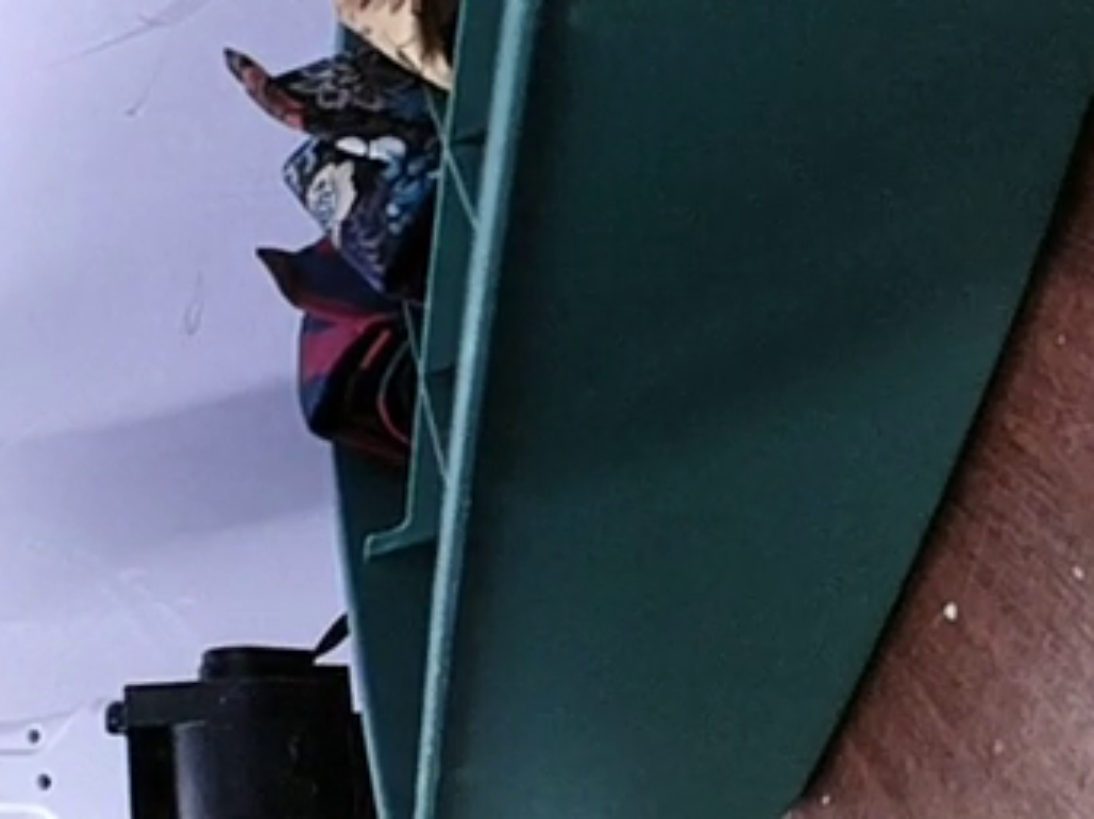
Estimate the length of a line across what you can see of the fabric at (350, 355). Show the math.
Physical span: about 6.5 cm
Opposite edges: (320, 243), (379, 458)
Span in the image = sqrt((379 - 320)^2 + (458 - 243)^2) = 223 px
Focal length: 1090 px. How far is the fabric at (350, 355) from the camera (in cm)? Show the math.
Depth = focal length * physical span / span in the image = 1090 * 6.5 / 223 = 31.8 cm
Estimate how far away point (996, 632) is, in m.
0.157
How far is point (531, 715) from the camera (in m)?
0.154
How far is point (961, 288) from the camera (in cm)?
13.9
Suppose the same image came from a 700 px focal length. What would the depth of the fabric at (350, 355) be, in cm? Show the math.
Depth = focal length * physical span / span in the image = 700 * 6.5 / 223 = 20.4 cm
